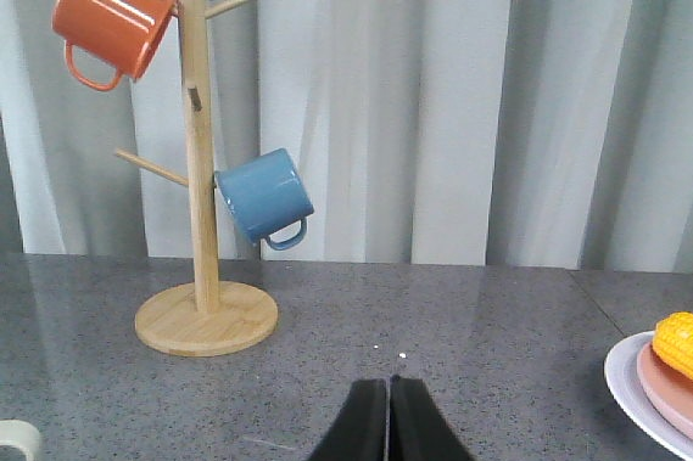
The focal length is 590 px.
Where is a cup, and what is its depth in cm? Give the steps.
Location: (263, 191)
Opposite edges: (234, 218), (303, 187)
Size in pixels = √((303 − 234)² + (218 − 187)²) = 76 px
Actual size ≈ 6.5 cm
Distance = focal length × actual size / size in pixels = 590 × 6.5 / 76 = 50.5 cm
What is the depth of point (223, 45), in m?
0.651
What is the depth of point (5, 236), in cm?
71.5
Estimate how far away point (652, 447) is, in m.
0.463
